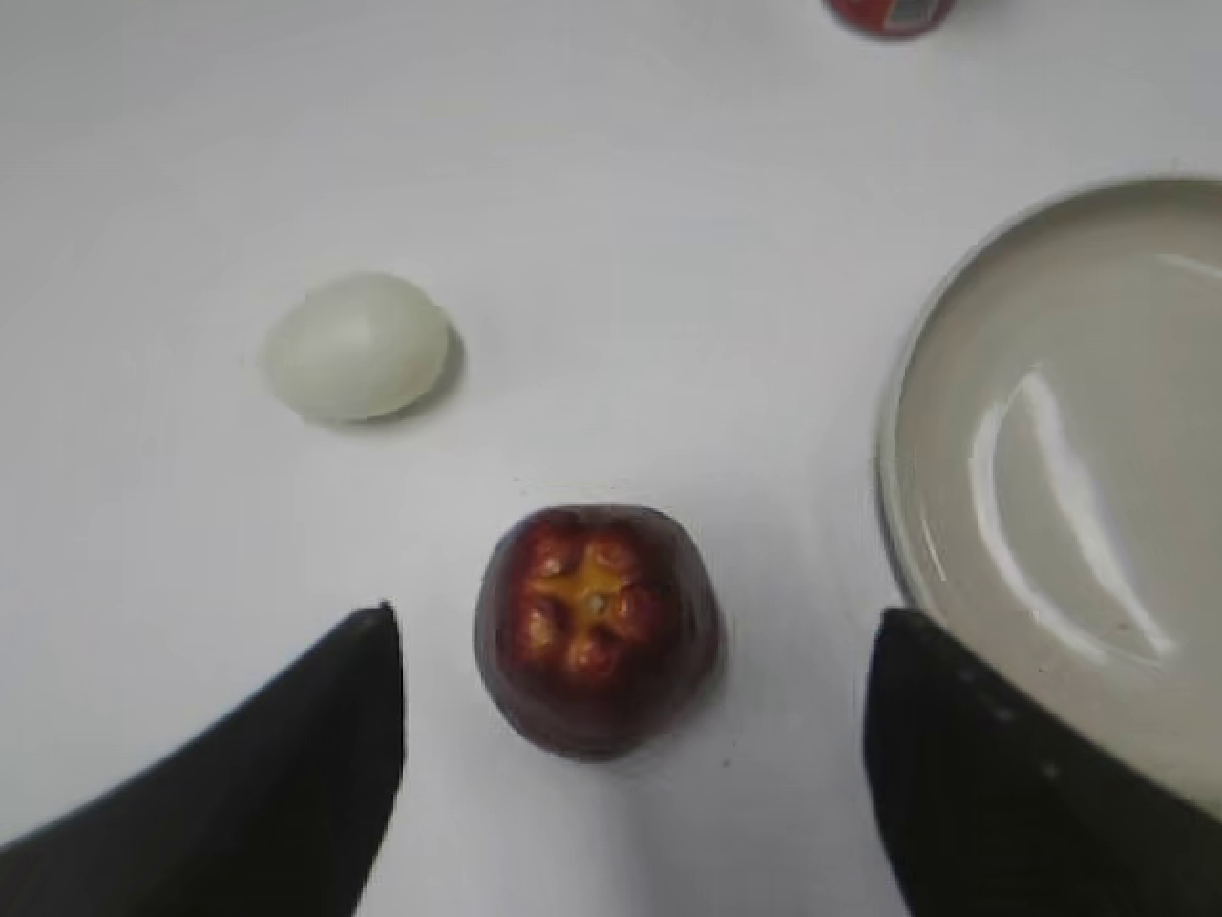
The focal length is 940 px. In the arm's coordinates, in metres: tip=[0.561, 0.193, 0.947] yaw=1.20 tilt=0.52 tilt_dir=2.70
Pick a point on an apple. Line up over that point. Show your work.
Apple: pixel (596, 616)
Where the gripper would land: (602, 627)
Offset right in the picture: about -0.001 m
Offset up in the picture: about 0.003 m
Picture right, in the arm's axes = (cos(yaw), sin(yaw)) = (cos(1.20), sin(1.20)) = (0.362, 0.932)
Picture up, in the arm's axes = (-sin(yaw), cos(yaw)) = (-0.932, 0.362)
Move = offset right * picture right + offset up * picture up = -0.001 * (0.362, 0.932) + 0.003 * (-0.932, 0.362) = (-0.003, 0.000) m
Target = tip + move = (0.561, 0.193) + (-0.003, 0.000) = (0.558, 0.193) m
Length of the move = sqrt((-0.003)^2 + 0.000^2) = 0.003 m
Lined up already (within 0.02 m)? 0.003 < 0.02, so yes
